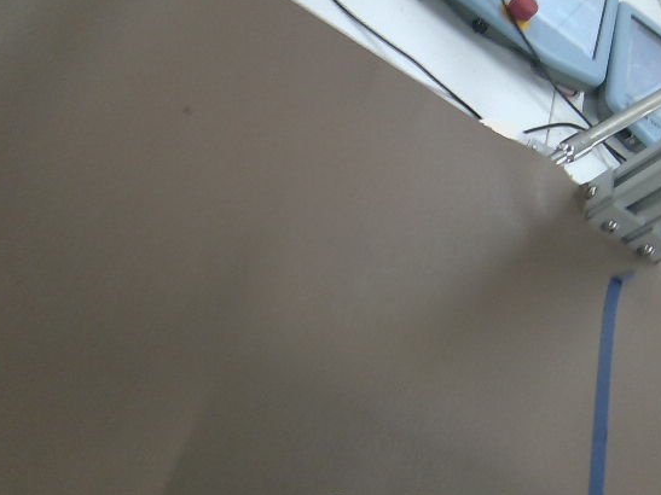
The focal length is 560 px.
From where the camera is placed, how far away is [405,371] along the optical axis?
0.27 metres

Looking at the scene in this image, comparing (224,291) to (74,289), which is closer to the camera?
(74,289)

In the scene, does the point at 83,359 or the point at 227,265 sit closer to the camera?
the point at 83,359

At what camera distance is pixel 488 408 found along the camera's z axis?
0.922ft

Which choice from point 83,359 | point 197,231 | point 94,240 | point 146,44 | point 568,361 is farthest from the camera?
point 568,361

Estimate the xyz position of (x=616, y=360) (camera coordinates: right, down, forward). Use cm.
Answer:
(17.1, 6.8, 33.2)

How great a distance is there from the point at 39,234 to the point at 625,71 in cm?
64.4

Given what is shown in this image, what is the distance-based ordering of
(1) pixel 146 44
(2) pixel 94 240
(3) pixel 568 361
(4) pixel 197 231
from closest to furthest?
(2) pixel 94 240 → (4) pixel 197 231 → (1) pixel 146 44 → (3) pixel 568 361

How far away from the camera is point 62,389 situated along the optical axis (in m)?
0.21

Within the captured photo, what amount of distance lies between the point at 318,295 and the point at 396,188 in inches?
3.42

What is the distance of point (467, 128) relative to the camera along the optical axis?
14.50 inches

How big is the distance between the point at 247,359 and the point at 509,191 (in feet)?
0.68

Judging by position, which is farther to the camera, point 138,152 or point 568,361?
point 568,361

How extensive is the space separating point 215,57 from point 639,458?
32.2 centimetres

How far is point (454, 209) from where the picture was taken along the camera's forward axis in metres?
0.33

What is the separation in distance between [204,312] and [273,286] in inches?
1.38

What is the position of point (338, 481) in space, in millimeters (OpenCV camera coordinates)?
(4, 98, 235)

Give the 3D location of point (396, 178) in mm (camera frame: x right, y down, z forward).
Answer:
(38, -40, 324)

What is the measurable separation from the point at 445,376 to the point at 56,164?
206 millimetres

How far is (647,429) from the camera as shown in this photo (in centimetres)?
31.8

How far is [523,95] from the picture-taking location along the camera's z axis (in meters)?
0.60

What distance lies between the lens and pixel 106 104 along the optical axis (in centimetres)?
26.9

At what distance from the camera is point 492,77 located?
0.59 metres
